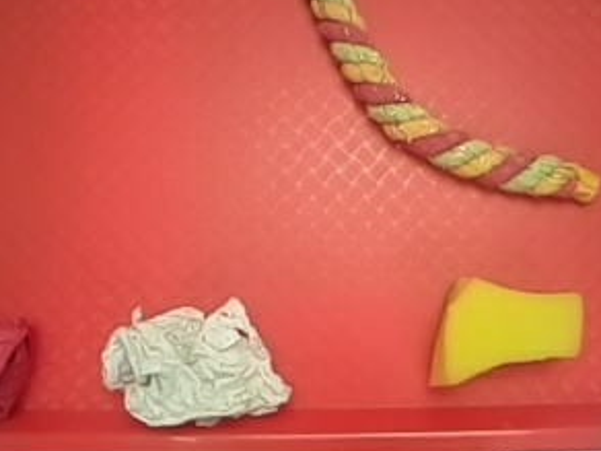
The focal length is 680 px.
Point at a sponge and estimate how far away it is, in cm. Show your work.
Location: (507, 330)
Edge pixels: (439, 332), (583, 332)
Size in the image = 583 - 439 = 144 px
Physical size ≈ 5.5 cm
Distance from the camera = focal length * physical size / size in the image = 680 * 5.5 / 144 = 26.0 cm
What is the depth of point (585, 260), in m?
0.286
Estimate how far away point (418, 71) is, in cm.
29.2
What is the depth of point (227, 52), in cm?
29.2
